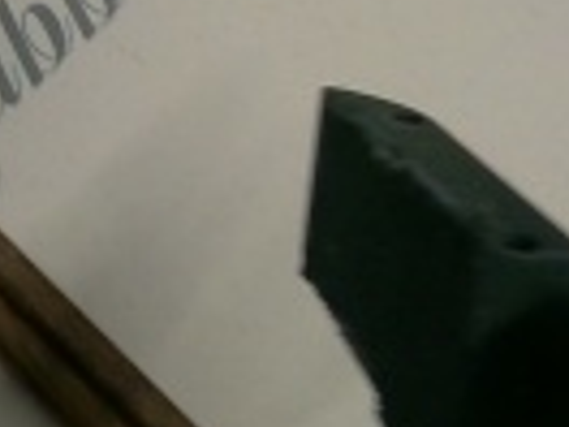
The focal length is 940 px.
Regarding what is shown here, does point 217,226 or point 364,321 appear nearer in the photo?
point 364,321

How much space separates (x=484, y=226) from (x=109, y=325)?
0.082 metres

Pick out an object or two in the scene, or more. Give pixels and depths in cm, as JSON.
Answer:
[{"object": "chopsticks", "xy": [23, 317], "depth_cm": 14.2}]

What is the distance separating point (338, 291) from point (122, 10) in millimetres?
89

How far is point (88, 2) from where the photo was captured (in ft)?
0.553

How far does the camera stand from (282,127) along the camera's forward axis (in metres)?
0.171

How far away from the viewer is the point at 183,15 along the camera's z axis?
17.3cm

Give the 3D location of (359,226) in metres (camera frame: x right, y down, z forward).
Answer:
(0.007, 0.001, 0.096)

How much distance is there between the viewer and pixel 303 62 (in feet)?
0.581

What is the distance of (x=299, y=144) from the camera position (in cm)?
17.1

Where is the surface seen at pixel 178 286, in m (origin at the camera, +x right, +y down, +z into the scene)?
(-0.017, 0.012, 0.155)

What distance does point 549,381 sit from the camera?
8.2cm

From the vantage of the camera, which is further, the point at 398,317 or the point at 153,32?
the point at 153,32

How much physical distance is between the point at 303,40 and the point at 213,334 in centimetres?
5.9

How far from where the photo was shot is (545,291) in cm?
8.0

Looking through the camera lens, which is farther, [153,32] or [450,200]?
[153,32]

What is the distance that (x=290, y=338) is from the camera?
15.8cm

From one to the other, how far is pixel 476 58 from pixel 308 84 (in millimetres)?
34
